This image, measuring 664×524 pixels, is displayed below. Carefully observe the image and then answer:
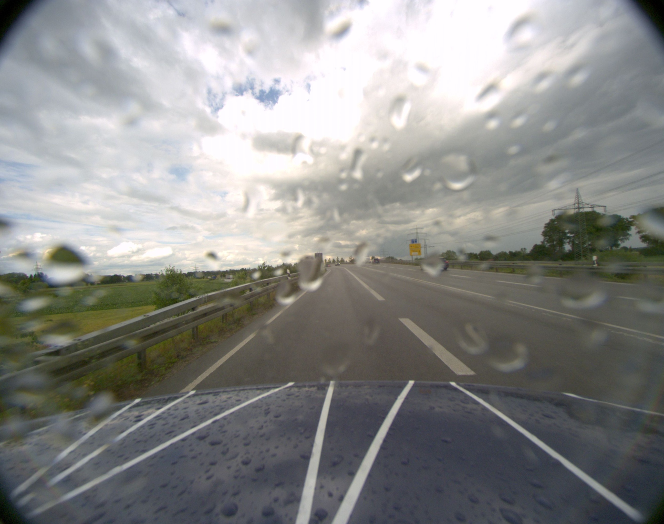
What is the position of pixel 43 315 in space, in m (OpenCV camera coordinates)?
(-47.08, 8.21, 37.91)

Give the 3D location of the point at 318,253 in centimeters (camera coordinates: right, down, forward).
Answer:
(-381, -284, 5950)

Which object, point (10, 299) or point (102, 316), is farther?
point (102, 316)

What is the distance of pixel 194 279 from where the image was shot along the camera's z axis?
1815 cm

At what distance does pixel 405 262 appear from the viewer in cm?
5094

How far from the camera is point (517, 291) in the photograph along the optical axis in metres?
10.3

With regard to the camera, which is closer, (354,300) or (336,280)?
(354,300)

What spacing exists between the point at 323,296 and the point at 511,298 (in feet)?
25.1

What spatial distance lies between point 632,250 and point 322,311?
57523mm

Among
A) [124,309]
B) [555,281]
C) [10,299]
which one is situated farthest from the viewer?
[124,309]

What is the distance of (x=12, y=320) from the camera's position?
32.6 metres

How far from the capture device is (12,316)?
38.4m

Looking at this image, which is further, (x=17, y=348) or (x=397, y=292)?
(x=397, y=292)

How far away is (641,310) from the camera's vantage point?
6.40 metres

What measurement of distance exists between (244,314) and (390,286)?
8.86 m

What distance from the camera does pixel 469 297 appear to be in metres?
9.39

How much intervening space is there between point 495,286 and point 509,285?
96 centimetres

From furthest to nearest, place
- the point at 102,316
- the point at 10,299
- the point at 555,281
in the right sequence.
the point at 102,316, the point at 555,281, the point at 10,299

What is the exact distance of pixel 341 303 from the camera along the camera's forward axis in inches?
369

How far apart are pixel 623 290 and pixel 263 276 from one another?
36.1m

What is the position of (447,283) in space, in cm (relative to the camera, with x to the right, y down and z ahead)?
(723, 119, 1470)

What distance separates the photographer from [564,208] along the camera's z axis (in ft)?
234

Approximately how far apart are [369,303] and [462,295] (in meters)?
4.22
